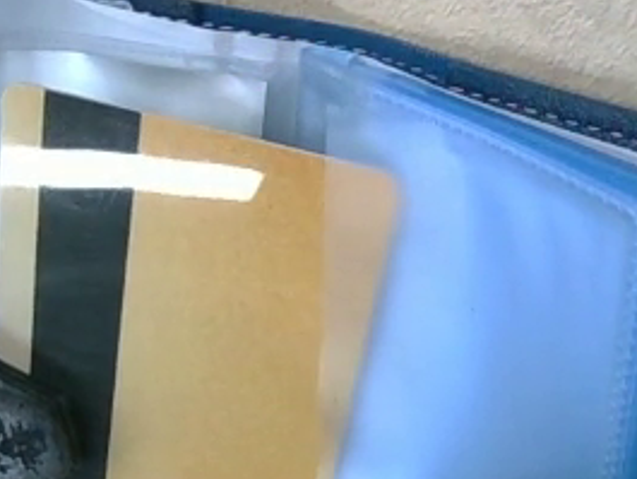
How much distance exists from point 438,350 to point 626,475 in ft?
0.10

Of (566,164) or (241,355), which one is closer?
(566,164)

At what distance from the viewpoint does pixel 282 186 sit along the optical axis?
5.78 inches

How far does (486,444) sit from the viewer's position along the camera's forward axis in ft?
0.46

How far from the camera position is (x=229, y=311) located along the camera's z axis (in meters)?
0.15

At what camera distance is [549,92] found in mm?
131

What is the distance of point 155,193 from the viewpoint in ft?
0.49

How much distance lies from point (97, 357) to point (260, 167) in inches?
1.59

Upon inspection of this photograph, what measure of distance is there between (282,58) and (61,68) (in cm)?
3.4

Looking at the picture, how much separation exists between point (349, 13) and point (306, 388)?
2.17 inches

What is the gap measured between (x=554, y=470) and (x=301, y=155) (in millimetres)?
54

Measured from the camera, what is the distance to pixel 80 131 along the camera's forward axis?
0.15 m

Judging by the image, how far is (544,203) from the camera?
0.13 m

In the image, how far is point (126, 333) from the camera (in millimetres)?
159

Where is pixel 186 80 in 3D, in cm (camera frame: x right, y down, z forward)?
(-1.9, -2.3, 15.9)

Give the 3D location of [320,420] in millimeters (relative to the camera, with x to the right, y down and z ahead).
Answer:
(1, 27, 158)

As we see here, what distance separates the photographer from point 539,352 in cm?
13.1

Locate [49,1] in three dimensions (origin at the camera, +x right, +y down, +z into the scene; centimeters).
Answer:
(-4.1, -3.6, 17.1)

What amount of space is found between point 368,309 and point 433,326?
0.44 inches
